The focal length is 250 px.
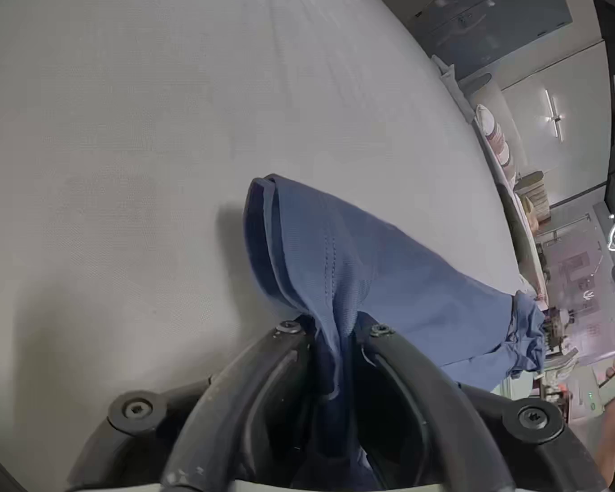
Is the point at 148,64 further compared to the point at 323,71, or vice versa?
the point at 323,71

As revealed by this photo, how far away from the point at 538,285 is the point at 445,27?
10.611ft

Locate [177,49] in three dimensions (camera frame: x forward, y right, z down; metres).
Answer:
(0.128, -0.098, -0.130)

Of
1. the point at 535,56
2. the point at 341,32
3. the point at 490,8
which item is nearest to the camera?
the point at 341,32

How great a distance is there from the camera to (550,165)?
285.2cm

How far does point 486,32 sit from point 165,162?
3269 mm

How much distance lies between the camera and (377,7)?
632 millimetres

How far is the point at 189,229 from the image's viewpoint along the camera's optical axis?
0.116 m

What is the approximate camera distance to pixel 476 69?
6.584 feet

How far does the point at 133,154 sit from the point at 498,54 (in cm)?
344.0

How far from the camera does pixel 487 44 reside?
1681 mm

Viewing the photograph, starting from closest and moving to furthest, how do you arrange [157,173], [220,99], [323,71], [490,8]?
[157,173] < [220,99] < [323,71] < [490,8]

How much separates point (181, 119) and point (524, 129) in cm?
421.1

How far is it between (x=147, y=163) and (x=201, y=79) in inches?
2.89

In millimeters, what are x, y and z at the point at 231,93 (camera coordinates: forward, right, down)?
(146, -55, -100)

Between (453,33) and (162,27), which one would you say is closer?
(162,27)

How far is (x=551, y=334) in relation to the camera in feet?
14.880

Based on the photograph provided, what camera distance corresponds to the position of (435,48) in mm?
1953

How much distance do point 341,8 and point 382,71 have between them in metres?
0.183

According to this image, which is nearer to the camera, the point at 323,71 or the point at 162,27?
the point at 162,27

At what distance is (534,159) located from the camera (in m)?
2.869

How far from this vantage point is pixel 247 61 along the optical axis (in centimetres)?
16.1

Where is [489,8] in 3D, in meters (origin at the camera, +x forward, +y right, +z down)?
(1.296, 1.775, -2.366)
